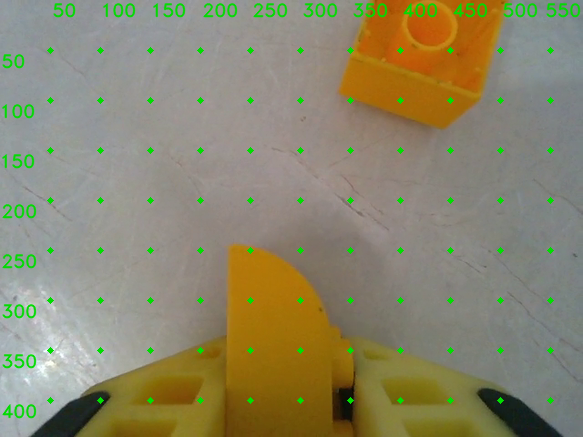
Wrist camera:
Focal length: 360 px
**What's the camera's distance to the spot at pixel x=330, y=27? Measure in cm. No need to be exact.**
11 cm

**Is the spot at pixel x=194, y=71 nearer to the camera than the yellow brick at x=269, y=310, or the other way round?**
the yellow brick at x=269, y=310

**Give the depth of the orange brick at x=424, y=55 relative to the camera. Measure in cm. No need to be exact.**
9 cm

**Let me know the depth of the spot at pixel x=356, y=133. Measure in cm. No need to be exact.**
10 cm

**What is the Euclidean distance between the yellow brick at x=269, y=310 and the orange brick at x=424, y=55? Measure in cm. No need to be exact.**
7 cm

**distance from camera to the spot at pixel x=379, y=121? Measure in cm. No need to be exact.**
10 cm

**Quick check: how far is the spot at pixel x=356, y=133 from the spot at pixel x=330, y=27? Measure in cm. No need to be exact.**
3 cm

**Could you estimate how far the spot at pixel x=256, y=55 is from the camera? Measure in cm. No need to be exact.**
11 cm

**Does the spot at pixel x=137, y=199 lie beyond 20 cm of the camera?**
no

